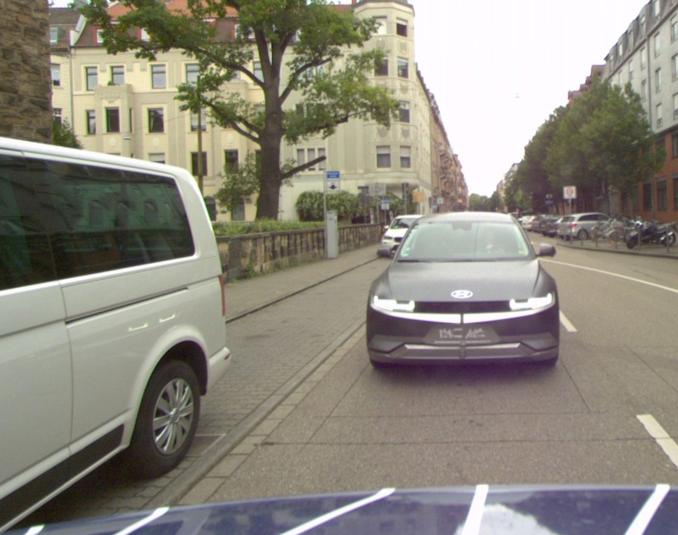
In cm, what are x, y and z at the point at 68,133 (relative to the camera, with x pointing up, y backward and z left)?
(417, -1871, 774)

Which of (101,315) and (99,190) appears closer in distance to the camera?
(101,315)

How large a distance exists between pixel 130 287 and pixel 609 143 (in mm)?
35044

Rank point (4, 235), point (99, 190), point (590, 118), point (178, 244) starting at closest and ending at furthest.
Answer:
point (4, 235) < point (99, 190) < point (178, 244) < point (590, 118)

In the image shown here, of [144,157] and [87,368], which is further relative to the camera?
[144,157]

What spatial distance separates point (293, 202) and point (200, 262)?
41.4 metres

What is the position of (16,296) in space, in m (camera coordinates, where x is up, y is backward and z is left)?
(-0.11, -2.81, 1.32)

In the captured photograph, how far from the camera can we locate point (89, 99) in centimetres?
4887

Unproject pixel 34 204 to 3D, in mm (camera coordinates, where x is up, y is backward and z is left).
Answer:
(317, -2989, 1358)

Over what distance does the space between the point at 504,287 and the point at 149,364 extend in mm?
3049

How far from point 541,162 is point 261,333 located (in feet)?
188

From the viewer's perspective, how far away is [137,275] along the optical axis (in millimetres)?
3556

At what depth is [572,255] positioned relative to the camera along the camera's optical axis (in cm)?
1933

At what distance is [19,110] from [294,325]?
839 cm

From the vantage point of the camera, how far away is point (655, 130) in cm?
3678

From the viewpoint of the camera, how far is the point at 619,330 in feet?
22.6

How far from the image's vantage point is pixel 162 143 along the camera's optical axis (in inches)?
1878

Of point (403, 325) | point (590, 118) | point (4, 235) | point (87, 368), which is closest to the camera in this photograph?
point (4, 235)

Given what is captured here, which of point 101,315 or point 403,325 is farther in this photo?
point 403,325

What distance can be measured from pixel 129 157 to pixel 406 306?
153ft

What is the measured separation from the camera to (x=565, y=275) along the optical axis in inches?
524

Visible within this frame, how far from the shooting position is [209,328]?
4.31 meters

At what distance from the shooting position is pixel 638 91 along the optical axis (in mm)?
40613
